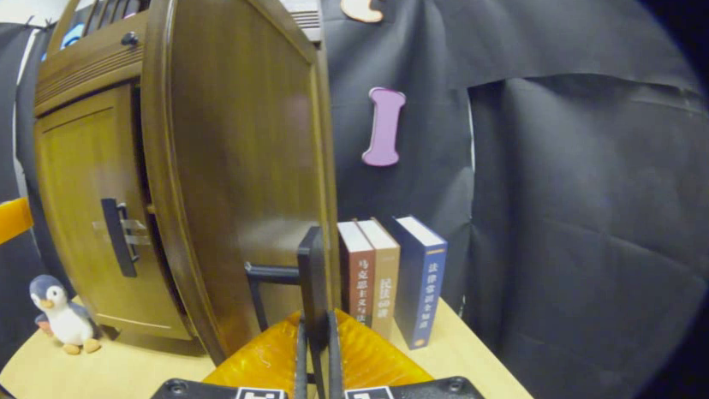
1. Which one is less deep in the scene, the spot at pixel column 374, row 345 or the spot at pixel column 422, row 177?
a. the spot at pixel column 422, row 177
b. the spot at pixel column 374, row 345
b
2. If you stretched a string from the spot at pixel column 444, row 17 straight to the spot at pixel column 518, row 116, how long would it be?
a. 0.239 metres
b. 0.391 metres
c. 0.638 metres
c
3. From where this photo was taken, how far away is the spot at pixel column 531, row 316?
a. 0.637 metres
b. 0.307 metres
c. 2.742 metres
d. 1.321 metres
a
4. How far is the spot at pixel column 197, row 217 from the spot at pixel column 422, row 177?
a. 1.049 metres
b. 0.633 metres
c. 0.381 metres
d. 0.230 metres
a
5. Work out how much farther the spot at pixel column 348, row 64 lies from the camera than the spot at pixel column 197, row 217 does.
a. 0.813 metres
b. 1.446 metres
a
